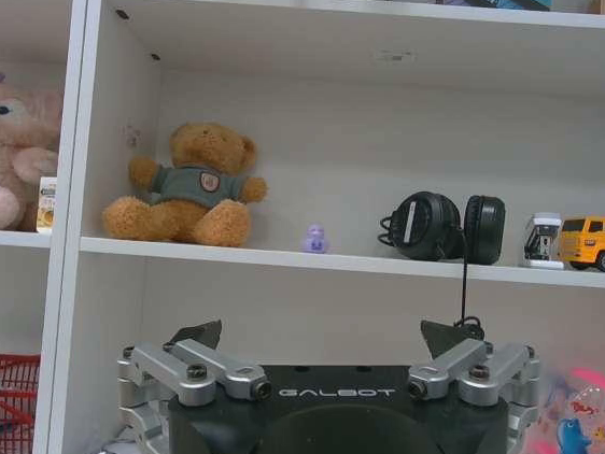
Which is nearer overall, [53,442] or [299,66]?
[53,442]

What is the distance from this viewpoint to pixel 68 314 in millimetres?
540

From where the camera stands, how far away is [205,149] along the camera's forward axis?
0.671 meters

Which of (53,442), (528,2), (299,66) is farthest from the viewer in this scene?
(299,66)

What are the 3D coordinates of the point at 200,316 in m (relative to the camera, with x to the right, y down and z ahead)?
(-0.187, 0.165, 0.770)

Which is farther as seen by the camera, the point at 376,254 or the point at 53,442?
the point at 376,254

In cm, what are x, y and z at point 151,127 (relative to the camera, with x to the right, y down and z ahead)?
(-27.2, -17.9, 75.8)

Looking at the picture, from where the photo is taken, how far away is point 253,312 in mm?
770

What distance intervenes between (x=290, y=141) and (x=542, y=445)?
0.702m

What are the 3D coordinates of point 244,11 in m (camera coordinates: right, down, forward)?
(-0.078, -0.293, 0.573)

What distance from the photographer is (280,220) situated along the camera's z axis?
77.7cm

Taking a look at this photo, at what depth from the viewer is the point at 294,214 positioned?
77.7 cm

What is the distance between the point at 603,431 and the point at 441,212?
46.3cm

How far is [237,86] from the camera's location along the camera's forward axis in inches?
31.05

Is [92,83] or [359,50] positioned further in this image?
[359,50]

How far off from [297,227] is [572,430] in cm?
56.5

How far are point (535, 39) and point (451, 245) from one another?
31.6 cm

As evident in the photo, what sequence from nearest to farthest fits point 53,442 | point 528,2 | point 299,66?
point 53,442 < point 528,2 < point 299,66

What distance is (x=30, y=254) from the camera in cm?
77.7

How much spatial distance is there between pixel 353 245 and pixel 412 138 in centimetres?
22.8

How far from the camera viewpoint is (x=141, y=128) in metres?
0.716

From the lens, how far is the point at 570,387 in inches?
28.74

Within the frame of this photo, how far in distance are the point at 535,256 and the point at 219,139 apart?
526 mm
